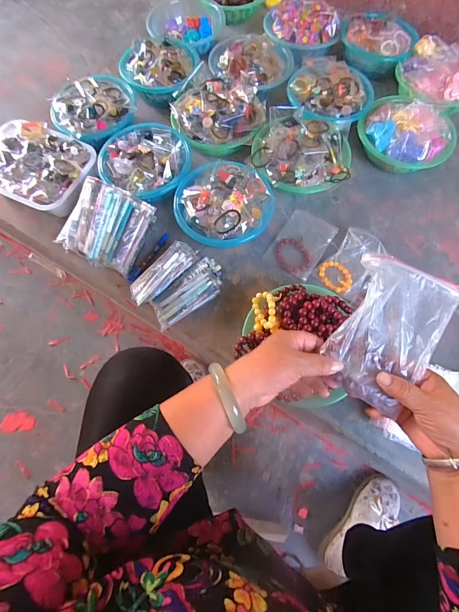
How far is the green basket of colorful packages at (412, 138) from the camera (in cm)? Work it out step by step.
Opposite edges: (357, 134), (457, 134)
Physical span ≈ 25.7 cm
Span in pixels = 457 - 357 = 100 px
Focal length ≈ 300 px
Depth = focal length × physical span / span in pixels = 300 × 25.7 / 100 = 77.1 cm
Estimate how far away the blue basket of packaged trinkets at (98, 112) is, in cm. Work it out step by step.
Opposite edges: (61, 133), (123, 81)
Physical span ≈ 21.6 cm
Span in pixels = √((123 - 61)² + (133 - 81)²) = 81 px
Depth = focal length × physical span / span in pixels = 300 × 21.6 / 81 = 80.0 cm
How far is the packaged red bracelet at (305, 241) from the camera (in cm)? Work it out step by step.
Opposite edges: (314, 215), (275, 276)
Physical span ≈ 17.5 cm
Span in pixels = √((314 - 275)² + (276 - 215)²) = 72 px
Depth = focal length × physical span / span in pixels = 300 × 17.5 / 72 = 72.9 cm
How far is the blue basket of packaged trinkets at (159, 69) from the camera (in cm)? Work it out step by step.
Opposite edges: (185, 45), (144, 101)
Physical span ≈ 20.0 cm
Span in pixels = √((185 - 144)² + (101 - 45)²) = 69 px
Depth = focal length × physical span / span in pixels = 300 × 20.0 / 69 = 87.0 cm
